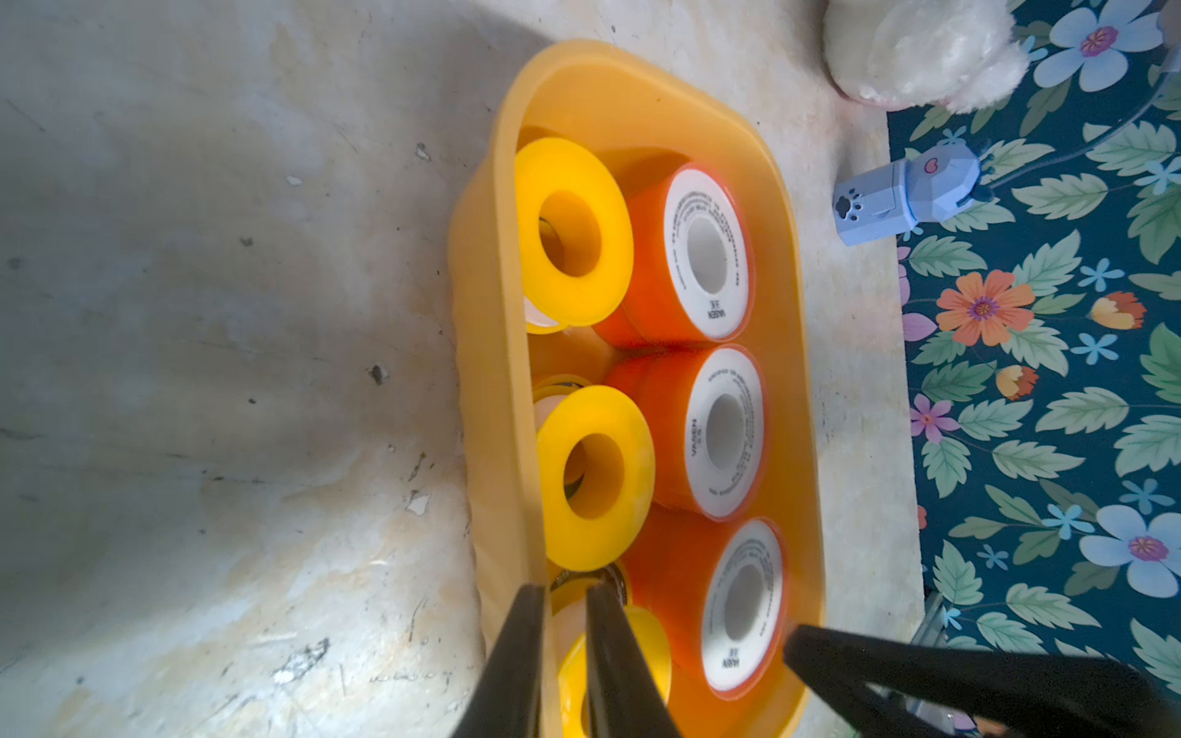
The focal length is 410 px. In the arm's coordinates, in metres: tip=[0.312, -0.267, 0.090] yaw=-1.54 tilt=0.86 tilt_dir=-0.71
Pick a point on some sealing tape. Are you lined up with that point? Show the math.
Sealing tape: pixel (691, 293)
Going straight down, the gripper lands at: (449, 535)
Offset right in the image ≈ 0.076 m
Offset up in the image ≈ 0.088 m
Image right, in the arm's axes = (cos(yaw), sin(yaw)) = (cos(-1.54), sin(-1.54)) = (0.031, -1.000)
Image up, in the arm's axes = (-sin(yaw), cos(yaw)) = (1.000, 0.031)
Move = offset right · image right + offset up · image up = 0.076 · (0.031, -1.000) + 0.088 · (1.000, 0.031) = (0.090, -0.073) m
New position = tip + move = (0.312, -0.267) + (0.090, -0.073) = (0.402, -0.340) m
Length of the move = √(0.090² + (-0.073)²) = 0.116 m
Lined up (within 0.02 m)? 0.116 ≥ 0.02, so no
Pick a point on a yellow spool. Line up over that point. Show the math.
Yellow spool: pixel (572, 208)
Going straight down, the gripper lands at: (449, 535)
Offset right in the image ≈ 0.021 m
Offset up in the image ≈ 0.108 m
Image right, in the arm's axes = (cos(yaw), sin(yaw)) = (cos(-1.54), sin(-1.54)) = (0.031, -1.000)
Image up, in the arm's axes = (-sin(yaw), cos(yaw)) = (1.000, 0.031)
Move = offset right · image right + offset up · image up = 0.021 · (0.031, -1.000) + 0.108 · (1.000, 0.031) = (0.109, -0.018) m
New position = tip + move = (0.312, -0.267) + (0.109, -0.018) = (0.421, -0.285) m
Length of the move = √(0.109² + (-0.018)²) = 0.110 m
Lined up to begin with (within 0.02 m)? 0.110 ≥ 0.02, so no
